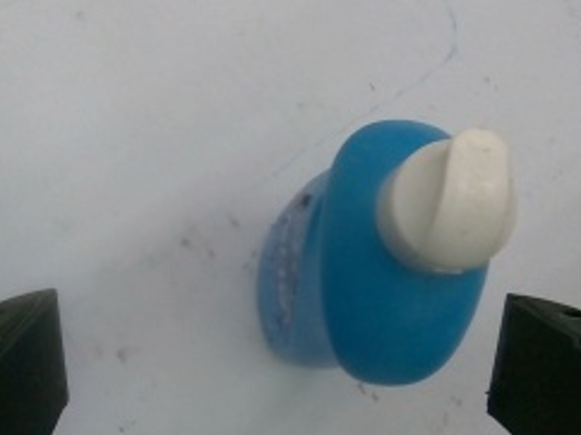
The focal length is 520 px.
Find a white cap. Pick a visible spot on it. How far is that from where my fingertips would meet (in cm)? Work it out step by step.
Where the fingertips would meet: pixel (268, 316), depth ≈ 11.4 cm
White cap: pixel (447, 198), depth ≈ 12.2 cm
Forward = object depth − fingertip depth = 12.2 − 11.4 = 0.8 cm
Right of the fingertips ≈ 4.3 cm
Down from the fingertips ≈ -2.7 cm
Straight-line distance = √(forward² + right² + down²) = √(0.8² + 4.3² + (-2.7)²) = 5.1 cm
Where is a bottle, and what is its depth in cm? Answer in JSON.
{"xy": [390, 231], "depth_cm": 13.3}
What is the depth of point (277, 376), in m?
0.311
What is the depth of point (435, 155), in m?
0.124
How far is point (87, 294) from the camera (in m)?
0.308
